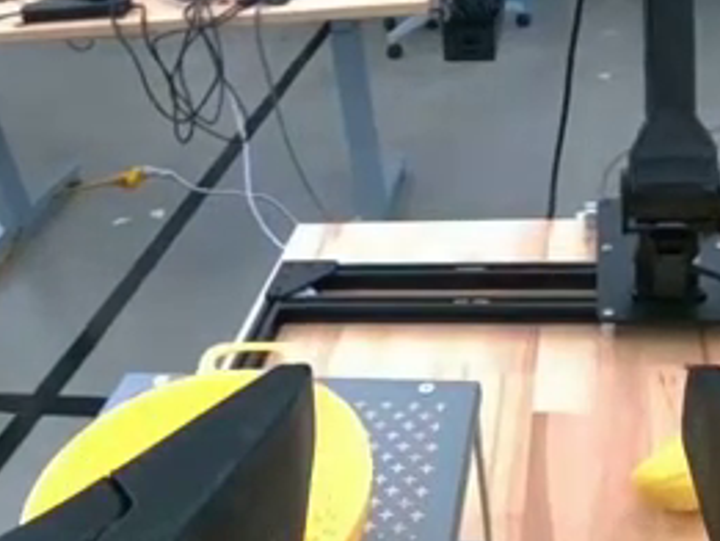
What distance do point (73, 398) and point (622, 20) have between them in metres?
2.861

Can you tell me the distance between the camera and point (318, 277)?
0.895 metres

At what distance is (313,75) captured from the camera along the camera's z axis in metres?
3.779

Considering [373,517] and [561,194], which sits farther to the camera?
[561,194]

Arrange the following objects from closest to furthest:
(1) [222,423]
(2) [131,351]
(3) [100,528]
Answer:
1. (3) [100,528]
2. (1) [222,423]
3. (2) [131,351]

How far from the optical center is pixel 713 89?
3.144m

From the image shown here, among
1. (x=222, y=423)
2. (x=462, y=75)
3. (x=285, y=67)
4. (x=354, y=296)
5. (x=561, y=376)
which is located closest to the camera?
(x=222, y=423)

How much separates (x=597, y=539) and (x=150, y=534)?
1.906 ft

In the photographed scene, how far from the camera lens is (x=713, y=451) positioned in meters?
0.095

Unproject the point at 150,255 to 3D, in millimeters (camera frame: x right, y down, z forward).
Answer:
(-628, -47, 2754)

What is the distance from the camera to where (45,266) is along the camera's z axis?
9.136 ft

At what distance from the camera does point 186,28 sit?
2.068 metres

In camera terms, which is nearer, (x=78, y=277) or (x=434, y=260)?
(x=434, y=260)

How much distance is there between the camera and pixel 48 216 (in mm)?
3070

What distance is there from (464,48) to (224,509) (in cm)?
217.0

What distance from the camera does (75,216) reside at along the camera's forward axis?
304.1cm

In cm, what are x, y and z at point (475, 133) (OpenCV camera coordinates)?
(41.0, -47.9, 310.7)

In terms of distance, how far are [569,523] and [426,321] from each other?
26.9cm

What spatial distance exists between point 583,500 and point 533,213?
80.15 inches

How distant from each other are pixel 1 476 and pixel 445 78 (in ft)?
7.424

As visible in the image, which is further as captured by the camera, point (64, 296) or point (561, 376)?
point (64, 296)

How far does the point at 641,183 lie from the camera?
70.7 cm

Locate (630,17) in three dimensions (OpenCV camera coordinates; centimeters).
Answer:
(121.0, -112.8, 389.1)
